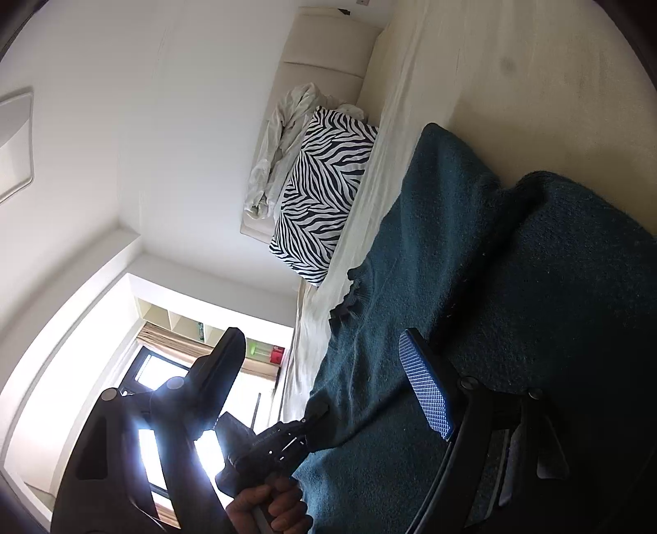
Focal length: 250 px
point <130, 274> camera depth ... 90 inches
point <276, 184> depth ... 42 inches
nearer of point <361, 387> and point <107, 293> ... point <361, 387>
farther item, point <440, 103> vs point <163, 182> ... point <163, 182>
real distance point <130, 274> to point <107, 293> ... 15 inches
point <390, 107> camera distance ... 20 inches
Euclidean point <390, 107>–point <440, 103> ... 13 inches
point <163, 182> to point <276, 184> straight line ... 71 inches
